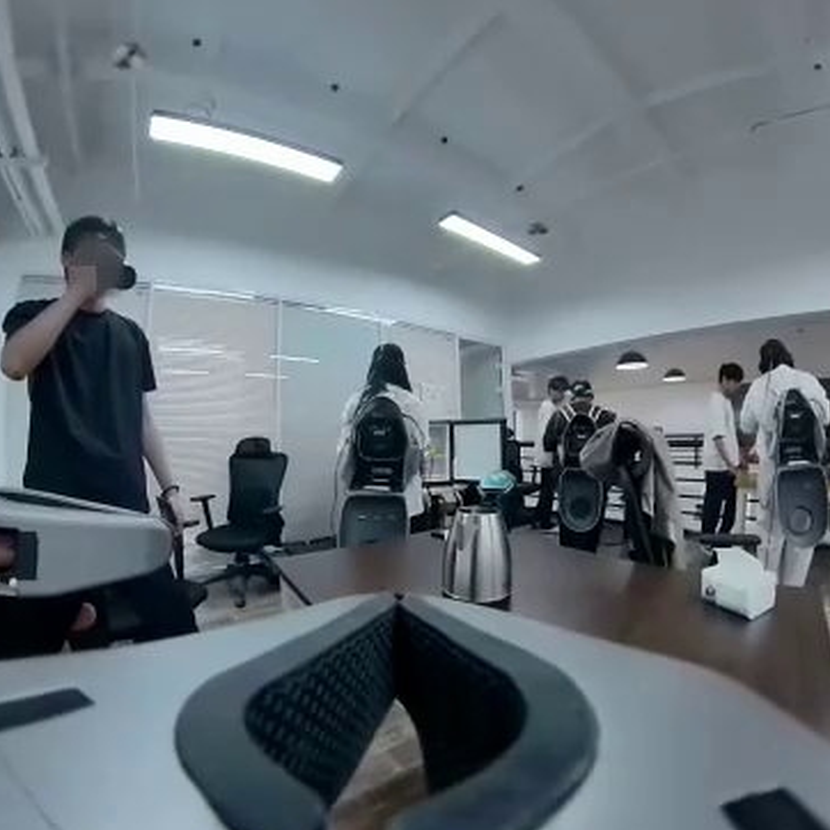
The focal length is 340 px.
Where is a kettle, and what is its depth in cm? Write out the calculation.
Location: (475, 556)
Opposite edges: (443, 557), (510, 557)
Size in the image = 510 - 443 = 67 px
True size ≈ 14.1 cm
Depth = focal length · true size / size in the image = 340 · 14.1 / 67 = 71.6 cm
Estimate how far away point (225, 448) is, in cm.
269.6
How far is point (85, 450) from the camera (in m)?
0.737
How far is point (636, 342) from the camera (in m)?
3.584
